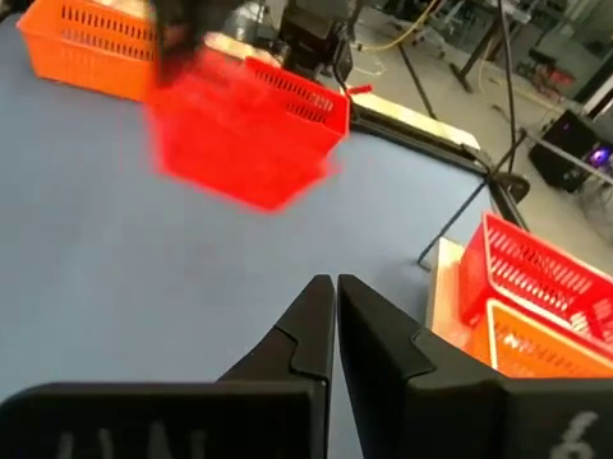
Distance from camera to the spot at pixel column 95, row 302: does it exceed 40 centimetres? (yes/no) no
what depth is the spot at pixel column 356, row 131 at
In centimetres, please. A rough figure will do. The depth is 63 centimetres.
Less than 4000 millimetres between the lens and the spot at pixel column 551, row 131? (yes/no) yes
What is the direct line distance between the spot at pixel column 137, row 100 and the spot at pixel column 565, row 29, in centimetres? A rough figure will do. That's roughly 463 centimetres.
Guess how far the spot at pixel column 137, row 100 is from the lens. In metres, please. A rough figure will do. Roughly 0.48 metres from the viewpoint.
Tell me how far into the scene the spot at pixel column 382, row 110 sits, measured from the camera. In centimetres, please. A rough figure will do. Around 71 centimetres.
